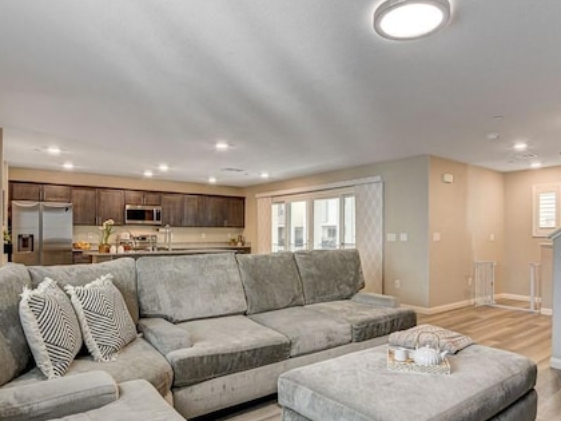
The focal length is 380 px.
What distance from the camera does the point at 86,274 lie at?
2658 millimetres

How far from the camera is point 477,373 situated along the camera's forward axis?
5.82 feet

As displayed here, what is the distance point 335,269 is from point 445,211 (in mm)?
2632

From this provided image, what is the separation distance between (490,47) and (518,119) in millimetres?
1765

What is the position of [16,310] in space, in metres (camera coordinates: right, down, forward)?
(-1.31, 0.51, 1.99)

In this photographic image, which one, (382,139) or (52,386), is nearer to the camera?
(52,386)

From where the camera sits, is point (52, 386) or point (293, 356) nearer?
point (52, 386)

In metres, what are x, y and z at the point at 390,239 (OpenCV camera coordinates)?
(1.81, 0.49, 6.00)

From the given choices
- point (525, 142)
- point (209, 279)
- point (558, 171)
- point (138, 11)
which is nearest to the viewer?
point (138, 11)

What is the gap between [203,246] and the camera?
9202 mm

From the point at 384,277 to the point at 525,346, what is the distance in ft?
8.27

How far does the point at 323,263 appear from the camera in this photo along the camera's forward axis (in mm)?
3994

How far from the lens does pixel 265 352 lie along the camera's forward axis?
8.48ft

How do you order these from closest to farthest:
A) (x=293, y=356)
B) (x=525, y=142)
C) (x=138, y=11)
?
1. (x=138, y=11)
2. (x=293, y=356)
3. (x=525, y=142)

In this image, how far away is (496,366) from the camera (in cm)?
186

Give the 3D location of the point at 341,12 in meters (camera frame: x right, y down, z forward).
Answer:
(0.34, -1.07, 2.10)

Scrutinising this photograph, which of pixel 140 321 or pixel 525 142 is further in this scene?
pixel 525 142

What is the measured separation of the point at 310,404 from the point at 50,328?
4.43 ft

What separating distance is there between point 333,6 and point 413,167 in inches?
159

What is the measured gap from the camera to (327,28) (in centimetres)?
227

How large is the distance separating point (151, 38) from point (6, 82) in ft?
5.34

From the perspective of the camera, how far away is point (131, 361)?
7.02ft

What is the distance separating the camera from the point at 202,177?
8.10m
